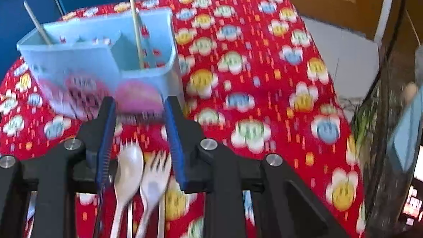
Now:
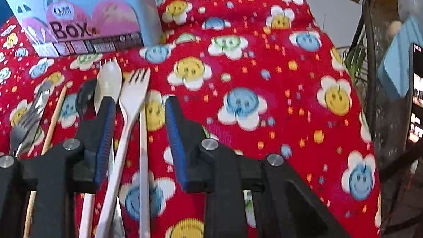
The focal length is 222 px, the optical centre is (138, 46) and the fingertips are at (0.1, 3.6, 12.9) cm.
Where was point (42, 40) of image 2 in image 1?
[58, 100]
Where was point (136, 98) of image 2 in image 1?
[157, 188]
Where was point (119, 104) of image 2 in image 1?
[139, 191]
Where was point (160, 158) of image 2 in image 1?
out of view
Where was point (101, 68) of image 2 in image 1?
[121, 148]
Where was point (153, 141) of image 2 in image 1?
[170, 229]
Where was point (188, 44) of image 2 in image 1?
[212, 128]
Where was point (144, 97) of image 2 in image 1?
[165, 188]
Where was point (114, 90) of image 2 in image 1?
[136, 178]
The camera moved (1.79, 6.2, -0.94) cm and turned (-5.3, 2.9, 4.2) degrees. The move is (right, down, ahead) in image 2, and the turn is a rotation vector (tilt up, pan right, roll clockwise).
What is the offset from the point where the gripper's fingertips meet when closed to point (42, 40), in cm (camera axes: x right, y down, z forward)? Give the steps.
In image 1: (58, 100)
Lens distortion: too large to triangulate
Depth by eye: about 28.2 cm
Right of the camera: about -13.1 cm
Down from the camera: about -0.8 cm
From the fingertips = (right, down, depth) - fingertips = (-13.1, -0.8, 28.2) - (0.1, 3.6, 12.9) = (-13.2, -4.4, 15.3) cm
Between the fingers? no
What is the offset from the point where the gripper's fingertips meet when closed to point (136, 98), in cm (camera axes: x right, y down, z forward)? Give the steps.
In image 1: (157, 188)
Lens distortion: too large to triangulate
Depth by eye: about 18.6 cm
Right of the camera = (x - centre x) * depth / focal length = (136 - 138) * 18.6 / 222 = -0.2 cm
Down from the camera = (y - centre y) * depth / focal length = (98 - 46) * 18.6 / 222 = 4.4 cm
From the fingertips = (right, down, depth) - fingertips = (-0.2, 4.4, 18.6) - (0.1, 3.6, 12.9) = (-0.3, 0.8, 5.7) cm
Between the fingers? no
